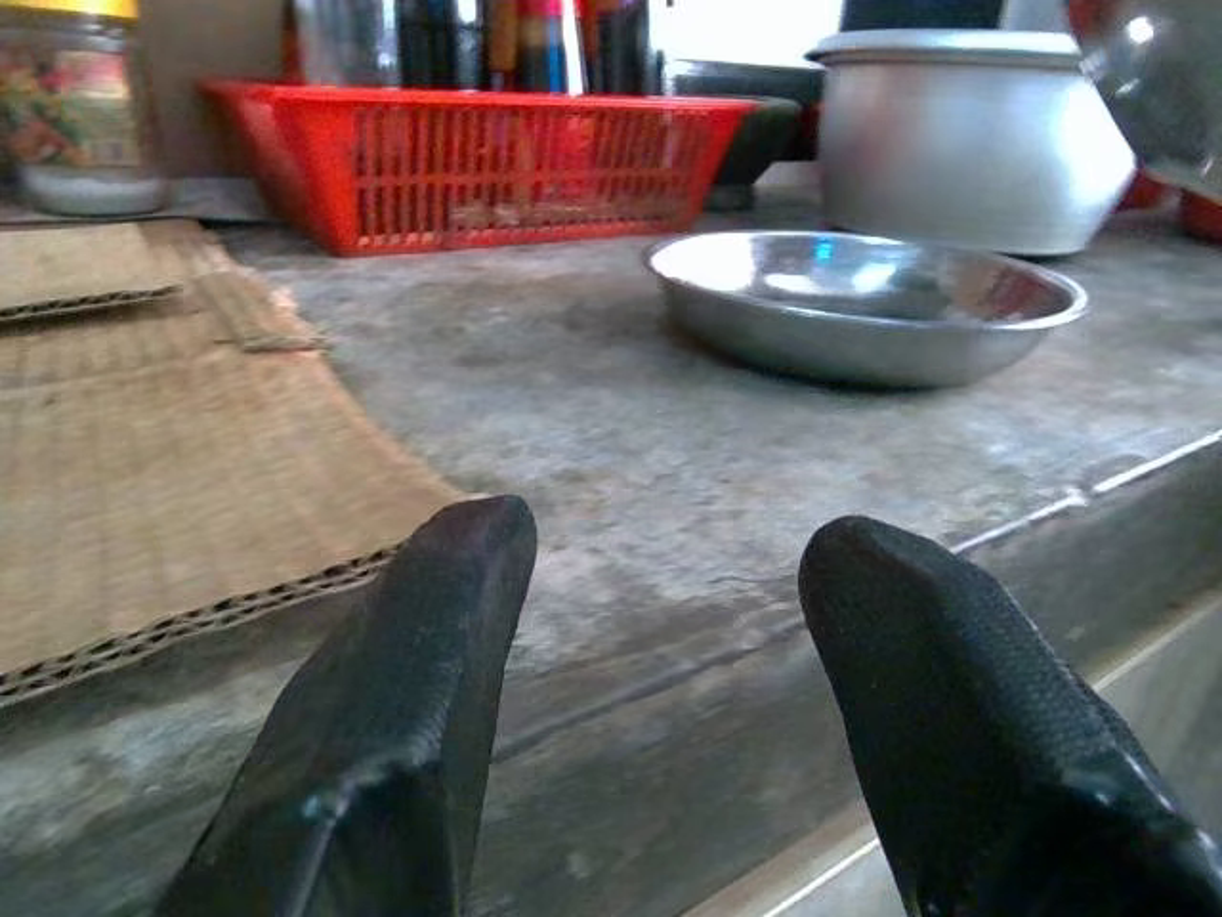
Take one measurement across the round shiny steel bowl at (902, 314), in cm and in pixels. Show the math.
Physical size ≈ 12.7 cm
Opposite edges: (663, 285), (1046, 333)
Apparent size = sqrt((1046 - 663)^2 + (333 - 285)^2) = 386 px
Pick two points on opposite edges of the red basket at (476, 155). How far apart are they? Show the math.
Physical size ≈ 8.5 cm
Opposite edges: (474, 246), (479, 95)
Apparent size = sqrt((479 - 474)^2 + (246 - 95)^2) = 151 px
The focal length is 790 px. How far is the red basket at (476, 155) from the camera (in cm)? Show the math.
Depth = focal length * physical size / apparent size = 790 * 8.5 / 151 = 44.5 cm
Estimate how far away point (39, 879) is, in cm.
10.1
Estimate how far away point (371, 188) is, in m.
0.408
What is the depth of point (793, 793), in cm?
18.2
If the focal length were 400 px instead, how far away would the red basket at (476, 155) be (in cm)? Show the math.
Depth = focal length * physical size / apparent size = 400 * 8.5 / 151 = 22.5 cm
